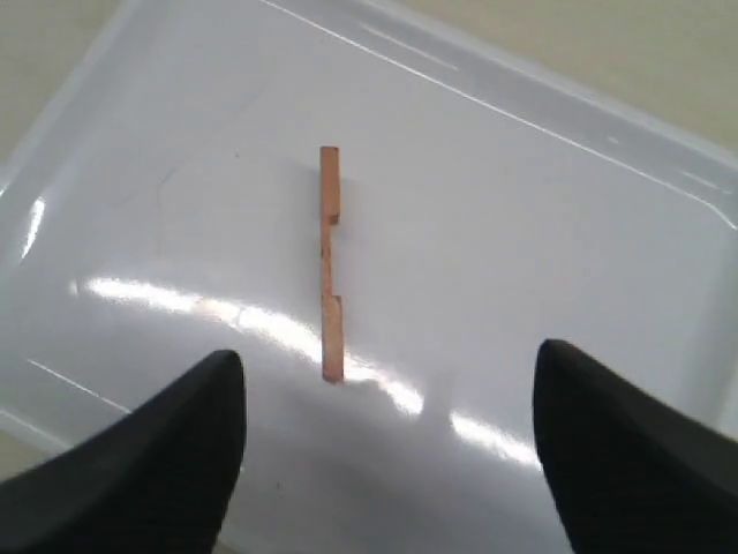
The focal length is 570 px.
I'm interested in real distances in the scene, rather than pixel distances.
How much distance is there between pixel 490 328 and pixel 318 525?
0.287ft

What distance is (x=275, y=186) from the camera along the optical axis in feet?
0.704

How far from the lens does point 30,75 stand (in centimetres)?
22.2

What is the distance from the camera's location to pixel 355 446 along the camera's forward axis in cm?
19.1

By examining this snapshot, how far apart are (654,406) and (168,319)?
159 mm

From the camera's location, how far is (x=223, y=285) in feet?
0.667

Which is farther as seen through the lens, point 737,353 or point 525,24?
point 525,24

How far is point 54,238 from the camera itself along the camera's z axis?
20.5cm

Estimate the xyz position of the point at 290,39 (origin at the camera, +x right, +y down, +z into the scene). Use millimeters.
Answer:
(-32, -87, 232)

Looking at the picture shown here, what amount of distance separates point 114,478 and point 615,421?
0.226 feet

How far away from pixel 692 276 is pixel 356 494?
0.145m

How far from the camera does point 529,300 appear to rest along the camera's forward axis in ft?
0.681

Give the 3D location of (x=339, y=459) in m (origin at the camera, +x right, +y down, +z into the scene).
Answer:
(-0.009, 0.069, 0.190)

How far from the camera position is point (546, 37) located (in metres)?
0.238

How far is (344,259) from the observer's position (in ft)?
0.682

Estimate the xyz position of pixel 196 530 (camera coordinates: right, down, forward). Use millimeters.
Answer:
(-28, 45, 94)

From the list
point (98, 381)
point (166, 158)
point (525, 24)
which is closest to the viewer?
point (98, 381)

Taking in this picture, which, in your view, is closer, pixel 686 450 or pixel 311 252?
pixel 686 450

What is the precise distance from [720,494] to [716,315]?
6.68 inches

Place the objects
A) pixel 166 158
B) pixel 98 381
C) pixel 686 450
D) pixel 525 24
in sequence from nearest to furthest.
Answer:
pixel 686 450, pixel 98 381, pixel 166 158, pixel 525 24

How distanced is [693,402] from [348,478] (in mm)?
121

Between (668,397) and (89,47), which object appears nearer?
(668,397)

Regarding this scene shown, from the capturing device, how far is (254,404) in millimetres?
193
